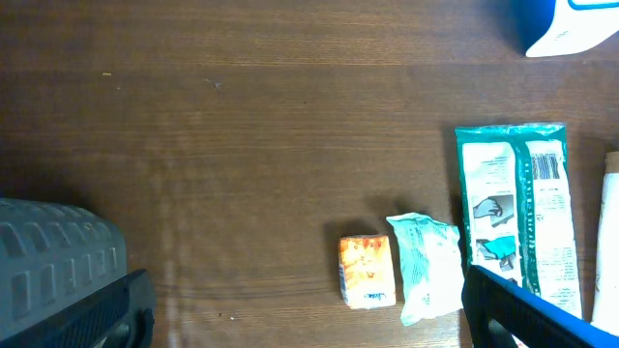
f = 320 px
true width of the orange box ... 57 mm
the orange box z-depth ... 335 mm
